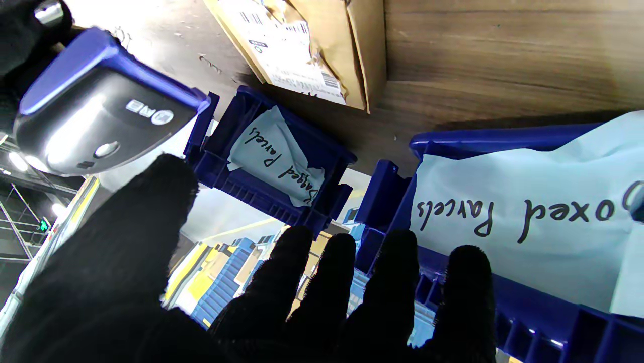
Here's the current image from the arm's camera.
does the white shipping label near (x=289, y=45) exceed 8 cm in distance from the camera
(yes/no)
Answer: yes
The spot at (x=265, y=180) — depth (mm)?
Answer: I'd estimate 365 mm.
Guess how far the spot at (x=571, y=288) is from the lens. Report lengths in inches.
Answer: Its depth is about 5.4 in.
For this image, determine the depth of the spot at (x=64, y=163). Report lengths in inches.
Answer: 5.8 in from the camera.
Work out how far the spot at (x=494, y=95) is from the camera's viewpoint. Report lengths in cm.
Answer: About 17.9 cm.
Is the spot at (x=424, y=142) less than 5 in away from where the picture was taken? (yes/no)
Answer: no
